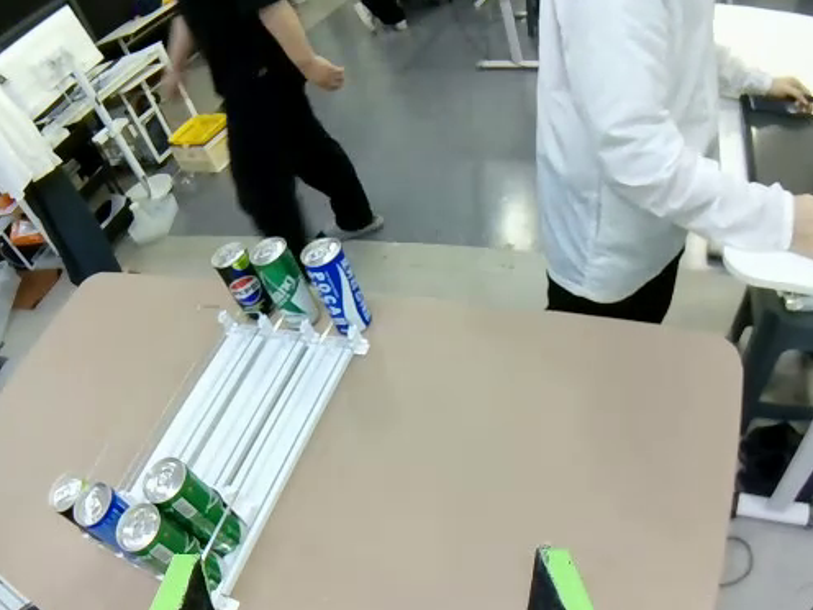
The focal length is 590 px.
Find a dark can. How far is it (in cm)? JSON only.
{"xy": [231, 263], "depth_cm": 78.5}
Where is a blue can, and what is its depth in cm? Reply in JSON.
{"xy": [100, 507], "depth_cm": 54.5}
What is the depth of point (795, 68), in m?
0.923
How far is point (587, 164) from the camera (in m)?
0.719
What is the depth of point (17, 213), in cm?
291.3
